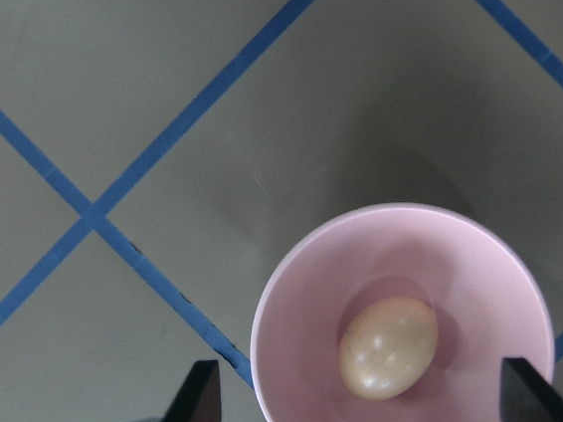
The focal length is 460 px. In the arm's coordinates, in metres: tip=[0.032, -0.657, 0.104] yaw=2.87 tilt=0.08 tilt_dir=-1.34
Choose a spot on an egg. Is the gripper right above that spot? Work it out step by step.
Egg: pixel (388, 344)
Where the gripper would land: (350, 302)
Error right in the image ≈ 0.017 m
Error up in the image ≈ -0.014 m
Image right, in the arm's axes = (cos(yaw), sin(yaw)) = (cos(2.87), sin(2.87)) = (-0.963, 0.268)
Image up, in the arm's axes = (-sin(yaw), cos(yaw)) = (-0.268, -0.963)
Move = error right × image right + error up × image up = 0.017 × (-0.963, 0.268) + (-0.014) × (-0.268, -0.963) = (-0.013, 0.018) m
Target = tip + move = (0.032, -0.657) + (-0.013, 0.018) = (0.019, -0.639) m
Distance to move = √((-0.013)² + 0.018²) = 0.022 m
Lined up (within 0.02 m)? 0.022 ≥ 0.02, so no
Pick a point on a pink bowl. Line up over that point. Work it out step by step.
Pink bowl: pixel (428, 253)
Where the gripper would land: (350, 302)
Error right in the image ≈ 0.040 m
Error up in the image ≈ 0.029 m
Image right, in the arm's axes = (cos(yaw), sin(yaw)) = (cos(2.87), sin(2.87)) = (-0.963, 0.268)
Image up, in the arm's axes = (-sin(yaw), cos(yaw)) = (-0.268, -0.963)
Move = error right × image right + error up × image up = 0.040 × (-0.963, 0.268) + 0.029 × (-0.268, -0.963) = (-0.046, -0.017) m
Target = tip + move = (0.032, -0.657) + (-0.046, -0.017) = (-0.014, -0.674) m
Distance to move = √((-0.046)² + (-0.017)²) = 0.049 m
Already lined up (within 0.02 m)? 0.049 ≥ 0.02, so no
